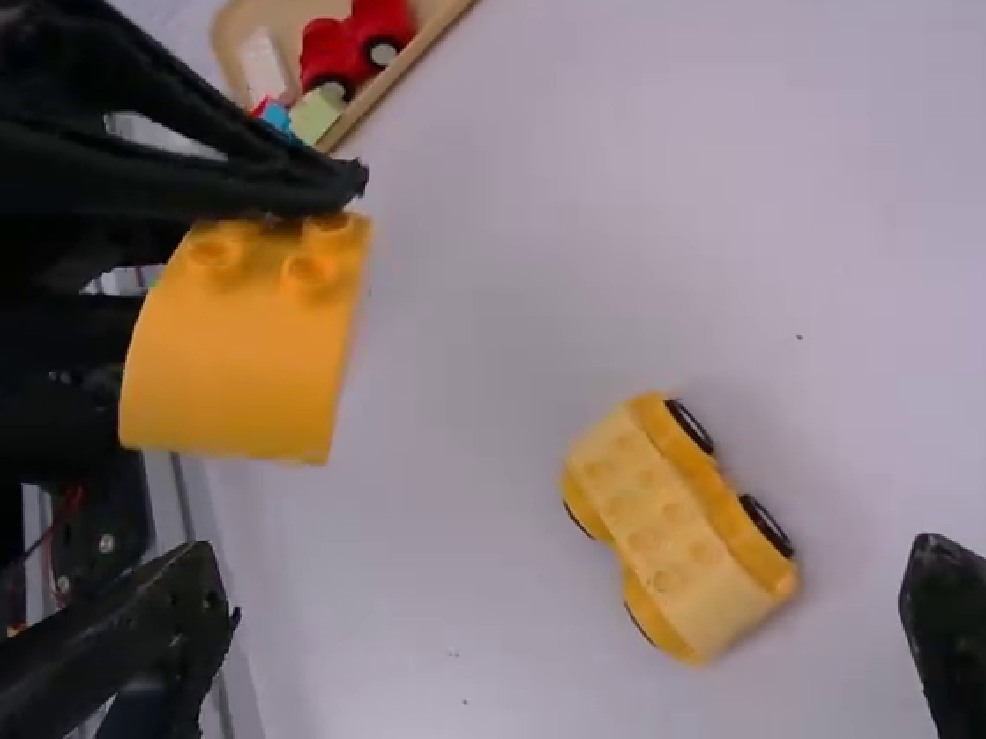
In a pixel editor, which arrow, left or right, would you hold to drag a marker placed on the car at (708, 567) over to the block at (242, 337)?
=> Left.
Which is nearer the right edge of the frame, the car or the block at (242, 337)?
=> The car.
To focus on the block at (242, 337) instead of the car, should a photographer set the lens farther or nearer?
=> Nearer.
